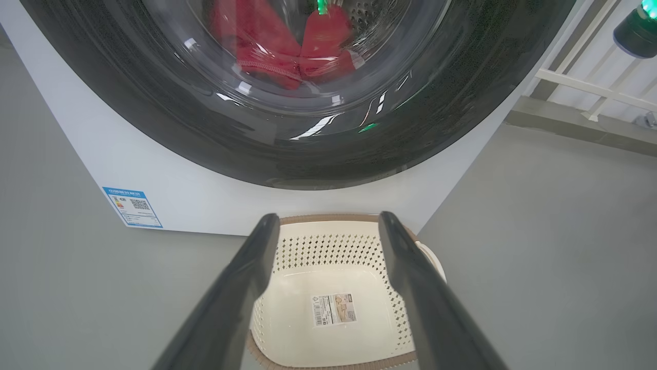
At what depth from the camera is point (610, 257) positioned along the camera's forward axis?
0.752m

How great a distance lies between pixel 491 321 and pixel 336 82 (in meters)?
0.586

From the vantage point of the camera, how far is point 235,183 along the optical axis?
1.377ft

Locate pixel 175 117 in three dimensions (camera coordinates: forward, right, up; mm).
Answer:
(287, -179, 98)

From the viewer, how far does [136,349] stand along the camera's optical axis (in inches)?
15.66

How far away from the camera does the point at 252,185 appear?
0.424 meters

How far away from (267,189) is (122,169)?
228 mm

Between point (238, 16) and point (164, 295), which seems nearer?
point (238, 16)

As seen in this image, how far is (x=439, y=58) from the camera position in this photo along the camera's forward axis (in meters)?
0.262

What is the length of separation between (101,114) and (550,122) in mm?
1790

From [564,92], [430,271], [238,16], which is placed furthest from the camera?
[564,92]

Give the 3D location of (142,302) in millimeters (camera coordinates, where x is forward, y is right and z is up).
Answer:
(445, -338, -184)

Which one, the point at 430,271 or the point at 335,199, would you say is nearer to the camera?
the point at 430,271

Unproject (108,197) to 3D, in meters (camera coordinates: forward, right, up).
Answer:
(0.439, -0.398, 0.008)

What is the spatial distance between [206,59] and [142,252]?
418 mm

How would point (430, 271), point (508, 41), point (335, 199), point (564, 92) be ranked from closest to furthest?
point (430, 271), point (508, 41), point (335, 199), point (564, 92)

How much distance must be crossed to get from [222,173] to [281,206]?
14.3 cm

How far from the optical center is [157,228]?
0.516m

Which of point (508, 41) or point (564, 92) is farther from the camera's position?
point (564, 92)

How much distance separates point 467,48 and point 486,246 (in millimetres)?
600

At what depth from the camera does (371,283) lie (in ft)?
1.792

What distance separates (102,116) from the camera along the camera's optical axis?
31.9 cm

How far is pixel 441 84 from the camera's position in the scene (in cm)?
27.3
